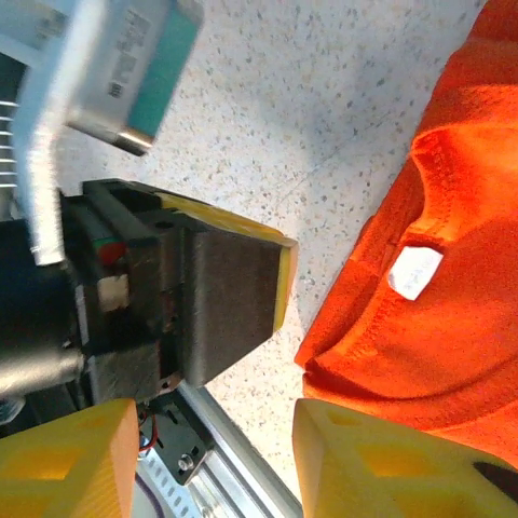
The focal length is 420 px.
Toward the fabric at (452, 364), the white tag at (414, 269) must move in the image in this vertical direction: down.
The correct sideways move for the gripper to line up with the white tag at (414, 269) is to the right.
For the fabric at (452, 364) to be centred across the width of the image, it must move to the left.
